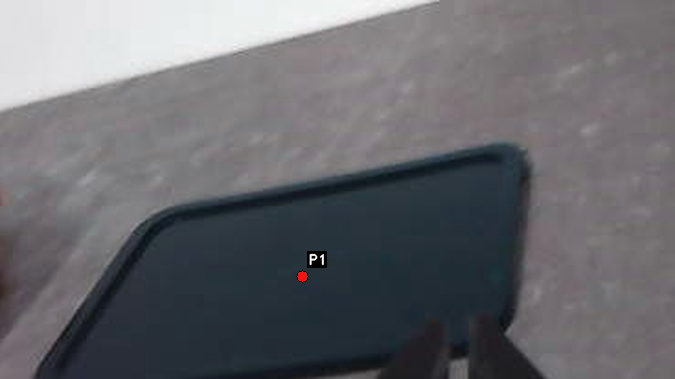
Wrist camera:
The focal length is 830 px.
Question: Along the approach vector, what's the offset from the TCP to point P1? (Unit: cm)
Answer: 29.4 centimeters

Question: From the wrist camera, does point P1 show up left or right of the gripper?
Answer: left

